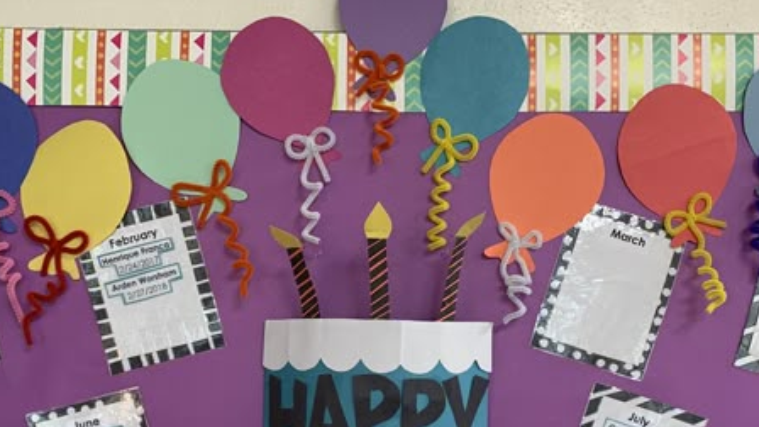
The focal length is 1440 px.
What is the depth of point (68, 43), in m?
1.410
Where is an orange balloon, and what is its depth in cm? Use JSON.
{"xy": [546, 177], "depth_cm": 140.8}
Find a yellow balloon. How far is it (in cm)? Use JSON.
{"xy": [78, 187], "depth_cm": 140.8}
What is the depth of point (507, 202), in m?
1.408
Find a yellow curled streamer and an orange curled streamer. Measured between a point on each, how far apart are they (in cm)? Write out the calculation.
Yellow curled streamer: at (444, 165), depth ≈ 140.4 cm
Orange curled streamer: at (222, 216), depth ≈ 140.3 cm
Gap in the image plane ≈ 22.2 cm
Depth gap = 140.4 - 140.3 = 0.1 cm
Straight-line distance = √(gap in the image plane² + depth gap²) = √(22.2² + 0.1²) = 22.2 cm
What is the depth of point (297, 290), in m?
1.405
